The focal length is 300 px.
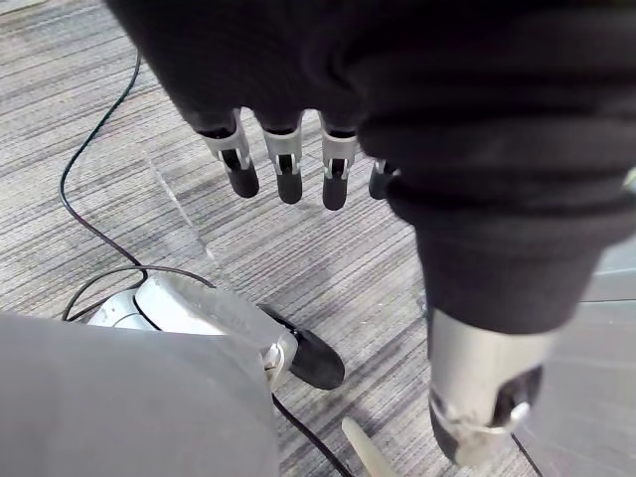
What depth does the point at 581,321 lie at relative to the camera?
0.911 feet

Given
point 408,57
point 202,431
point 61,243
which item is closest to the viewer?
point 408,57

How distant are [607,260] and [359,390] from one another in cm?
37.9

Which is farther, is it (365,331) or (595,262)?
(365,331)

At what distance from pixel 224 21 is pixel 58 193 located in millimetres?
551

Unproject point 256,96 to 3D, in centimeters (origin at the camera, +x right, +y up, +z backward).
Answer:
(-2.3, 5.0, -10.1)

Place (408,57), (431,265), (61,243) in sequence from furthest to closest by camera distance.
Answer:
(61,243), (431,265), (408,57)

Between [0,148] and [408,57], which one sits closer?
[408,57]

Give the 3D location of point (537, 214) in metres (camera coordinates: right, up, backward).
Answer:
(0.051, 0.008, -0.073)

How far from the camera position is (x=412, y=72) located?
6.7cm

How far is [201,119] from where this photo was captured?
0.457ft

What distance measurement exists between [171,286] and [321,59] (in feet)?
0.771

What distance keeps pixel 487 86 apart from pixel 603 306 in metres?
0.287

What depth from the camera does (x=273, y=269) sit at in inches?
20.12

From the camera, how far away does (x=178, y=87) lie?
0.332ft

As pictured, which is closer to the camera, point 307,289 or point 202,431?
point 202,431

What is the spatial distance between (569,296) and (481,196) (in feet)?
0.147

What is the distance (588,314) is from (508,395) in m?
0.226

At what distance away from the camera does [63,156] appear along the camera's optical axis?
1.569 ft

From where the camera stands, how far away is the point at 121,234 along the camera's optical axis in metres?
0.474

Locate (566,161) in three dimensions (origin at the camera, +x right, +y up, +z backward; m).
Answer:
(0.051, 0.018, -0.064)

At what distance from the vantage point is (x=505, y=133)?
0.212 ft

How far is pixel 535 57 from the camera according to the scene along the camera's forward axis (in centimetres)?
5.6
